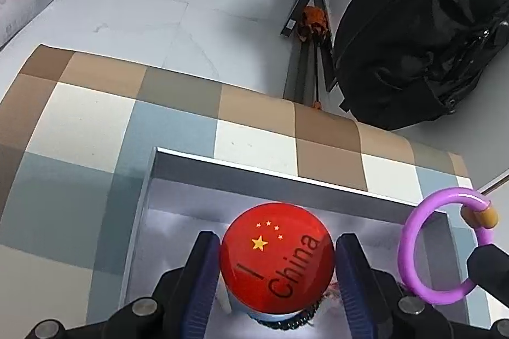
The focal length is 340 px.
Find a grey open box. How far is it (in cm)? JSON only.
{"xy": [222, 168], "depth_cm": 15.8}
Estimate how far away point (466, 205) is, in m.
0.120
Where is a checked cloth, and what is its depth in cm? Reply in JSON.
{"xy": [85, 127], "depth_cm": 20.0}
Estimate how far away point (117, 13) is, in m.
0.870
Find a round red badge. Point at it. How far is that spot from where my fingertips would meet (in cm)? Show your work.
Where the fingertips would meet: at (274, 248), depth ≈ 13.1 cm
Round red badge: at (277, 261), depth ≈ 11.4 cm
Ahead = object depth − fingertip depth = 11.4 − 13.1 = -1.7 cm
Right of the fingertips ≈ 0.1 cm
Down from the fingertips ≈ 0.0 cm
Straight-line distance = √(ahead² + right² + down²) = √((-1.7)² + 0.1² + 0.0²) = 1.7 cm
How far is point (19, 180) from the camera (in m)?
0.162
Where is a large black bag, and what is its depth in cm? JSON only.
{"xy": [446, 7], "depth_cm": 36.0}
